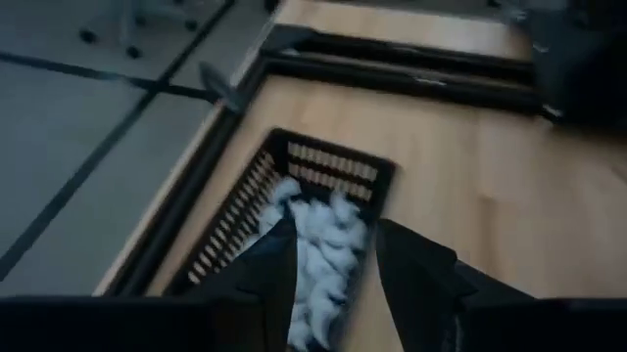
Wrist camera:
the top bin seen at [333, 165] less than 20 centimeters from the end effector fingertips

Yes

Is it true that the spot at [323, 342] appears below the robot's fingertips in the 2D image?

Yes

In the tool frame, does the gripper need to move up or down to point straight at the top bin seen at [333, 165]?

Down

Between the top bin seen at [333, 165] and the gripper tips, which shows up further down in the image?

The gripper tips

